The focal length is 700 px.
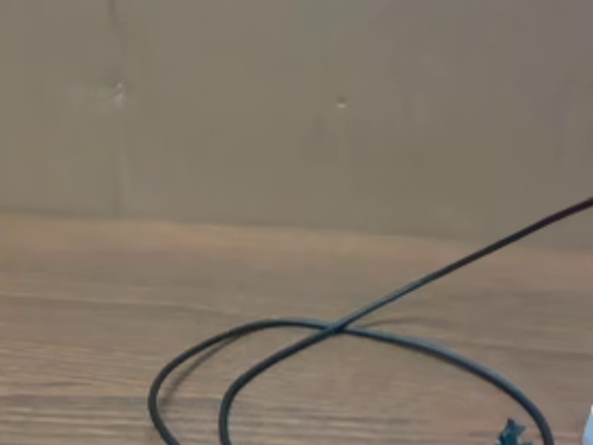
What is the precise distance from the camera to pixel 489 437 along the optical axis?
1.324ft

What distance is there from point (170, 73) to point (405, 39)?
7.64 inches

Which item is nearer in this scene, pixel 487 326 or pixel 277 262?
pixel 487 326

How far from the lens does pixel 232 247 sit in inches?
23.61

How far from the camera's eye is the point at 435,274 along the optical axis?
57.4 cm

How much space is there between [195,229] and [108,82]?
0.154 metres

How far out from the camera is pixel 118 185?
24.89 inches

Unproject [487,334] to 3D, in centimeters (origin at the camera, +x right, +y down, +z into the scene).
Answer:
(12.5, 7.6, 50.2)

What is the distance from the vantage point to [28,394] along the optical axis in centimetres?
39.1

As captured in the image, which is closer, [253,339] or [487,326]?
[253,339]

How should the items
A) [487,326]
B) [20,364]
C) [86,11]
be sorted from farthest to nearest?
[86,11] → [487,326] → [20,364]

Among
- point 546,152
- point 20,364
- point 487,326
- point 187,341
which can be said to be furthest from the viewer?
point 546,152

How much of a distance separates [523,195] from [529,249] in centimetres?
4.6

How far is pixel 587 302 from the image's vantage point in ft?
1.825

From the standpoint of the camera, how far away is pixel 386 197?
635 millimetres

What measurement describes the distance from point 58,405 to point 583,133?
18.23 inches

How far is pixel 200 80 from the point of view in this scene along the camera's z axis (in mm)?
598

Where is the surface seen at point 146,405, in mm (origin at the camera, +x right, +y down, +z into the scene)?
(-87, 107, 395)

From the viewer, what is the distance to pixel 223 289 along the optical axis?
1.739 feet

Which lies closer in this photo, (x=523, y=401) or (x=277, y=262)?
(x=523, y=401)

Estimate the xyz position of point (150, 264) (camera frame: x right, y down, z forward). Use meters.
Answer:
(-0.120, 0.034, 0.559)

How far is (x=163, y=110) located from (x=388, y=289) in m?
0.245

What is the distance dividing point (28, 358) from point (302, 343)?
18.0cm
